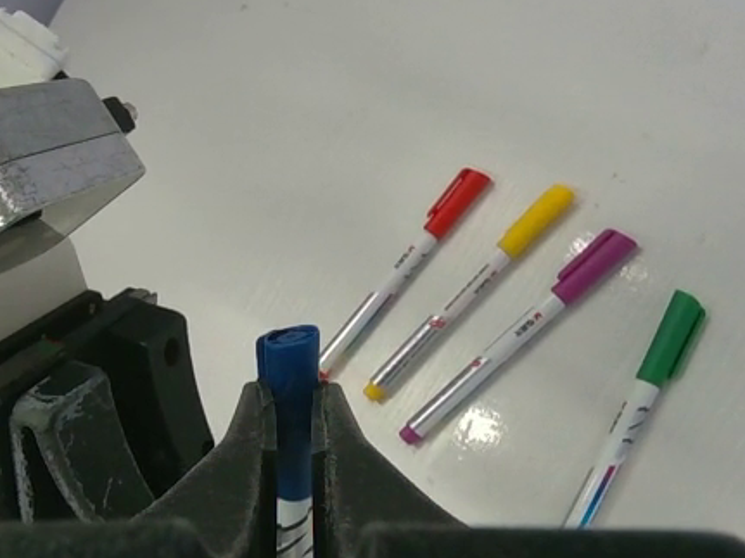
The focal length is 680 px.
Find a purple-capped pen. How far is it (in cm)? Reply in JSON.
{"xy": [611, 247], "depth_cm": 30.5}
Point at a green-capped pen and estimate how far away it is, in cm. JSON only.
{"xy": [664, 360], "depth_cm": 28.3}
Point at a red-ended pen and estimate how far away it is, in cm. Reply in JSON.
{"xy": [469, 185], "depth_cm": 35.1}
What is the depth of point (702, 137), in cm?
30.7
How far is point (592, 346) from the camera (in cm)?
30.7
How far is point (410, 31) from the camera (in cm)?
40.9
